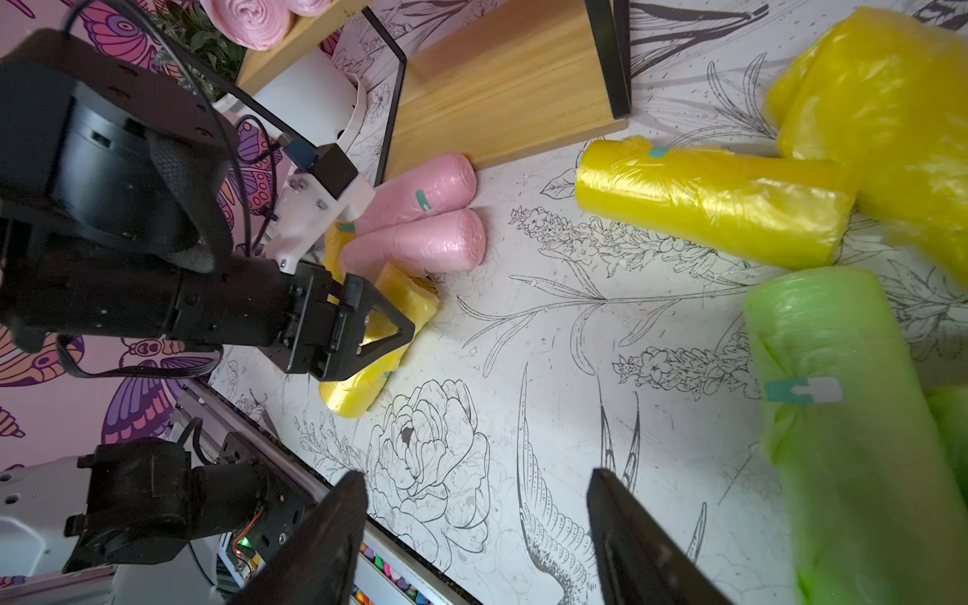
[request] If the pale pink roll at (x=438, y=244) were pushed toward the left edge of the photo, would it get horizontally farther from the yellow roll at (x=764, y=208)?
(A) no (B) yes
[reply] B
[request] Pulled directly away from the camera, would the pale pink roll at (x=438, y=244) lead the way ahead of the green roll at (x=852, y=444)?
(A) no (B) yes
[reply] B
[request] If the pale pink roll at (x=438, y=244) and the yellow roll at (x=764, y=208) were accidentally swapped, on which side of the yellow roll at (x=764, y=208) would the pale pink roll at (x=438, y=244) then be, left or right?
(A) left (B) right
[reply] B
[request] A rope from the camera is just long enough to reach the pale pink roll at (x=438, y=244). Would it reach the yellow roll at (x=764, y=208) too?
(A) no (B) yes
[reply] B
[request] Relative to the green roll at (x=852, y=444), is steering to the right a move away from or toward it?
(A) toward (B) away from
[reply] A
